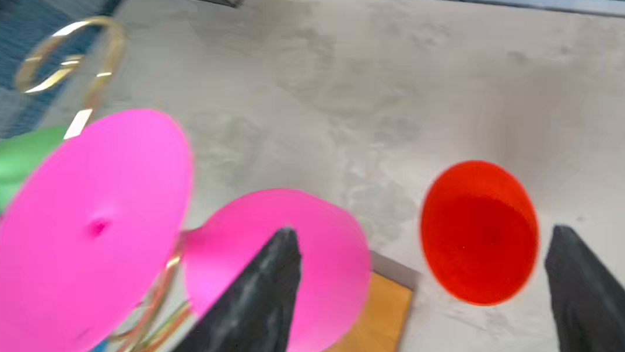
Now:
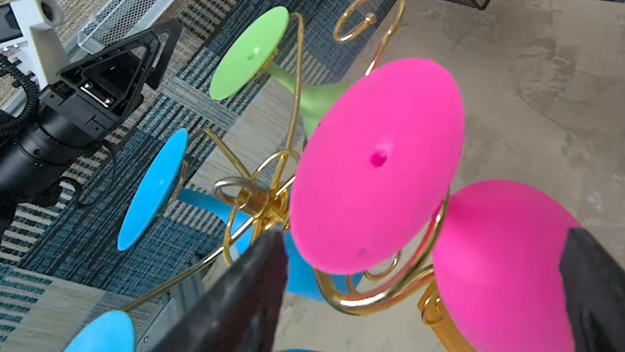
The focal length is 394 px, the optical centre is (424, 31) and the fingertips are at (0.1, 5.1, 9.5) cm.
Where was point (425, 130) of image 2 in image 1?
[152, 188]
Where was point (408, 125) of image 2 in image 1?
[132, 184]
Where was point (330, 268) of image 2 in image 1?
out of view
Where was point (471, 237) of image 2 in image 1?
[224, 260]
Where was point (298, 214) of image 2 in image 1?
out of view
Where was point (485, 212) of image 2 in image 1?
[237, 231]
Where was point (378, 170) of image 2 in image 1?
[97, 240]
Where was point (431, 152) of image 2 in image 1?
[164, 209]
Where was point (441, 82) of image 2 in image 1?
[167, 134]
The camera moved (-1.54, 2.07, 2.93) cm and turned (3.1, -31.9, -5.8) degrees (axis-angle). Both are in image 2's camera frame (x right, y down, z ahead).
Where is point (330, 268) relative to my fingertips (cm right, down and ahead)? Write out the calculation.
In image 1: out of view, so can't triangulate
Depth ≈ 11.8 cm
Right of the camera ≈ -2.8 cm
Down from the camera ≈ 6.6 cm
Offset = (right, down, depth) - fingertips = (-2.8, 6.6, 11.8) - (0.1, 5.1, 9.5) = (-2.9, 1.5, 2.3) cm
Between the fingers? no
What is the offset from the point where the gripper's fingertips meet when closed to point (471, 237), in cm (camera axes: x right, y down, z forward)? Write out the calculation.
In image 1: (224, 260)
Lens distortion: small
Corrected for the turn = (224, 260) rotated by (-3.1, 31.9, 5.8) degrees = (435, 251)
Parallax in x = 435 - 471 = -36 px
Pixels from centre = 435 - 424 = 11 px
Depth = (focal length × move right - pixels from centre × move ahead) / parallax = (394 × (-1.54) - 11 × 2.93) / (-36) = (-606.76 - 32.23) / (-36) = -638.99 / (-36) = 17.7 cm
Right of the camera ≈ 2.2 cm
Down from the camera ≈ 8.7 cm
Offset = (right, down, depth) - fingertips = (2.2, 8.7, 17.7) - (0.1, 5.1, 9.5) = (2.1, 3.6, 8.2) cm
Between the fingers? no
